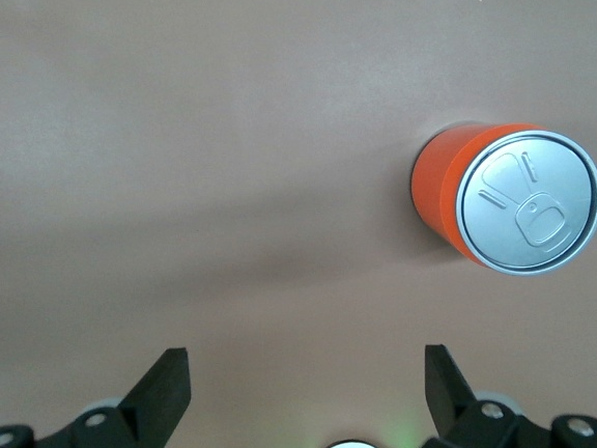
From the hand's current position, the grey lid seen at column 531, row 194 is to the right.
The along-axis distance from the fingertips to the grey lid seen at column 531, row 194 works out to 28.6 cm.
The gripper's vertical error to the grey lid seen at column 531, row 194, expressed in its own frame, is 4.0 cm up.
